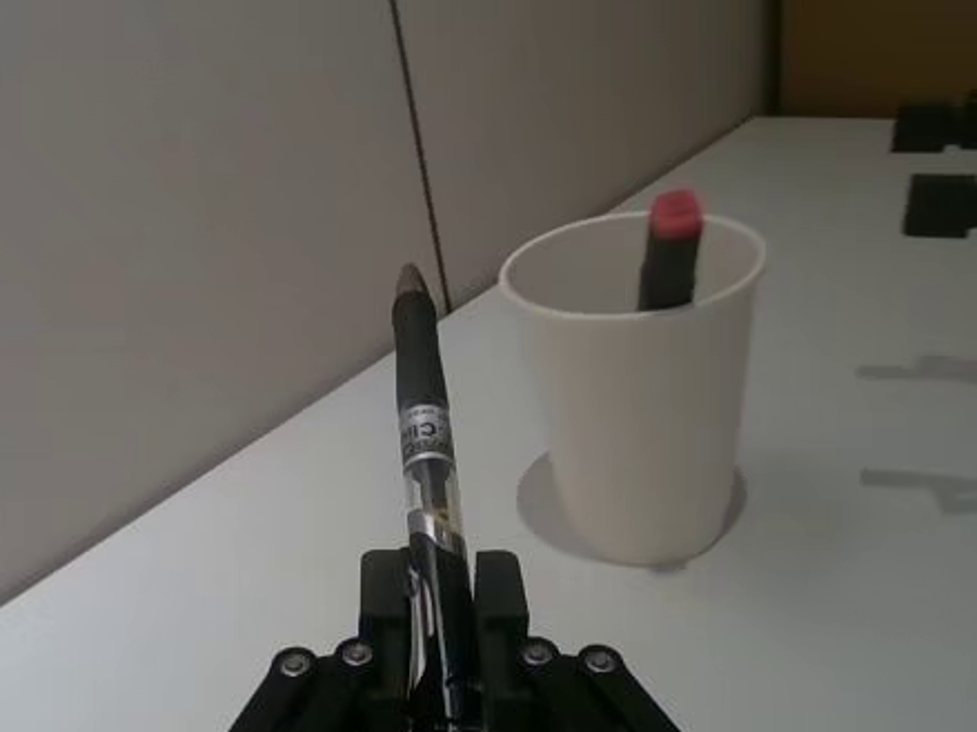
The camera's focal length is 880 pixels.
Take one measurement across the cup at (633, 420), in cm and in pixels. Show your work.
True size ≈ 13.4 cm
Opposite edges: (633, 212), (633, 564)
Apparent size = 564 - 212 = 352 px
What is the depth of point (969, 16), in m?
0.65
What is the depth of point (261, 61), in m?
0.42
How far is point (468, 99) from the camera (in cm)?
53.8
